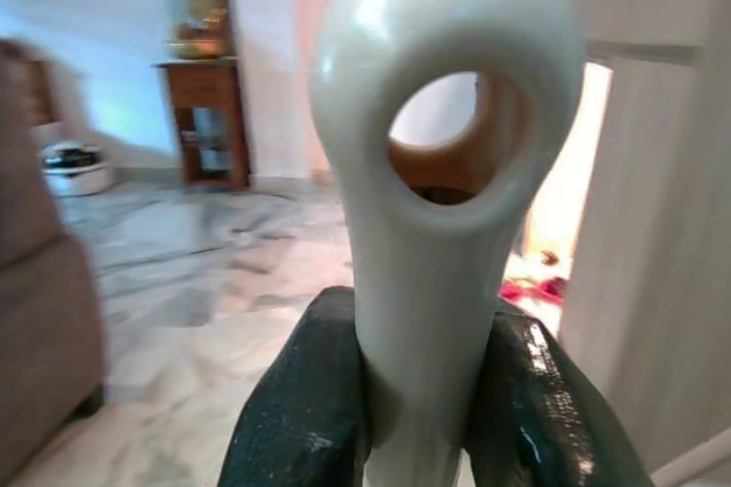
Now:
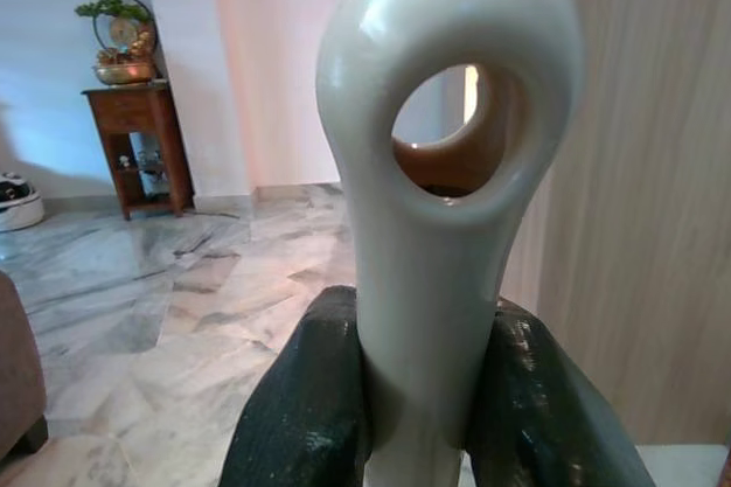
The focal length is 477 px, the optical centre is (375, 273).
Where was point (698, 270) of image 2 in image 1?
out of view
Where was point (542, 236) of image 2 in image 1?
[643, 245]
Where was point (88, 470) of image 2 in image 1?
[141, 438]
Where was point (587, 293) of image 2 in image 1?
[687, 312]
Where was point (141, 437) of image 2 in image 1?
[193, 412]
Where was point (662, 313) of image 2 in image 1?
out of view
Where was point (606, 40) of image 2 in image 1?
out of view
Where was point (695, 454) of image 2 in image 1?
out of view
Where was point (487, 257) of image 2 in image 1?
on the gripper
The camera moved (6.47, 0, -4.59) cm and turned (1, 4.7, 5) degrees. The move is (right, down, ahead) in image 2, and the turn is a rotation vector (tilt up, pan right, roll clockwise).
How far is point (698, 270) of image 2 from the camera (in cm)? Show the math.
Same point in image 1: out of view, so can't triangulate
Estimated depth ~ 83.0 cm
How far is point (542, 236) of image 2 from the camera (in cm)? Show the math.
Same point in image 1: (643, 245)
Lens distortion: small
With the camera's turn undone = (643, 245) rotated by (-1, -4.7, -5) degrees = (591, 234)
Shift in x = 591 - 542 = 49 px
Pixels from centre = 591 - 375 = 216 px
Depth = (focal length * move right - pixels from centre * move ahead) / shift = (477 * 6.47 - 216 * (-4.59)) / 49 = (3086.19 - (-991.44)) / 49 = 4077.63 / 49 = 83.2 cm
